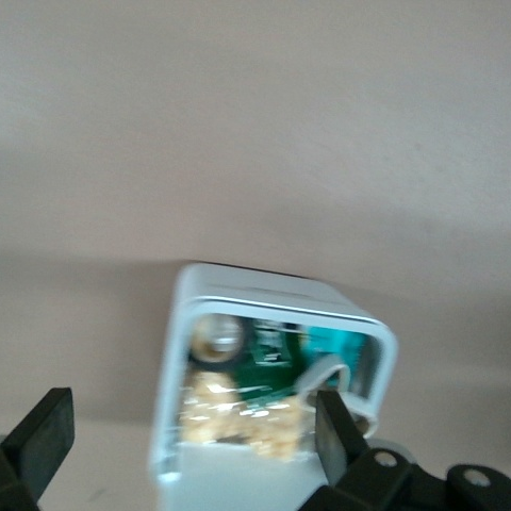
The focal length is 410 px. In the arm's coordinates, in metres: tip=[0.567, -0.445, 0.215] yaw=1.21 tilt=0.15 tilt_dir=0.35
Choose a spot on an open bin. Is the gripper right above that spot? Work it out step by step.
Open bin: at (196, 319)
Where the gripper would land: (189, 328)
Error right in the image ≈ 0.005 m
Error up in the image ≈ 0.005 m
Image right, in the arm's axes = (cos(yaw), sin(yaw)) = (cos(1.21), sin(1.21)) = (0.353, 0.936)
Image up, in the arm's axes = (-sin(yaw), cos(yaw)) = (-0.936, 0.353)
Move = error right · image right + error up · image up = 0.005 · (0.353, 0.936) + 0.005 · (-0.936, 0.353) = (-0.003, 0.006) m
New position = tip + move = (0.567, -0.445) + (-0.003, 0.006) = (0.564, -0.439) m
Distance to move = √((-0.003)² + 0.006²) = 0.007 m
Lined up (within 0.02 m)? 0.007 < 0.02, so yes
